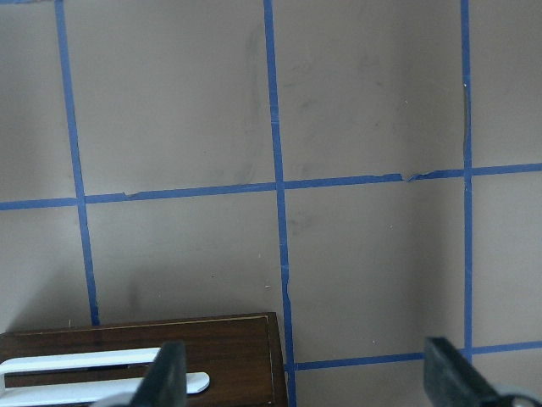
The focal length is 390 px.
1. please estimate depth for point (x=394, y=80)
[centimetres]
47.9
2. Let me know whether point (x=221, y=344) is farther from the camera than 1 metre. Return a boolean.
false
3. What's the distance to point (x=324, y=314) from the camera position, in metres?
0.509
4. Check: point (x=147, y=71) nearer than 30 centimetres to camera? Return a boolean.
false
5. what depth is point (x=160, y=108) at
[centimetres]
47.2
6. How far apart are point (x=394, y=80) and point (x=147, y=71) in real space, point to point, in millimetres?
298
